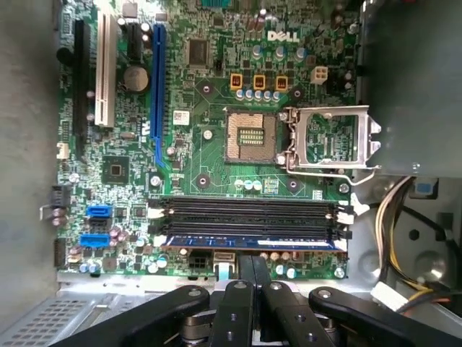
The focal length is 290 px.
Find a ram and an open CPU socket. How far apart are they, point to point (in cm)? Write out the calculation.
Ram: pixel (249, 242), depth ≈ 22.0 cm
Open CPU socket: pixel (253, 136), depth ≈ 23.4 cm
Offset in the image plane ≈ 8.3 cm
Depth offset = 23.4 − 22.0 = 1.4 cm
Distance = √(offset in the image plane² + depth offset²) = √(8.3² + 1.4²) = 8.4 cm
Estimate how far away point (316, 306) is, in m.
0.106
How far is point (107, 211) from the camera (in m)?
0.229
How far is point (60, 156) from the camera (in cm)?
22.9
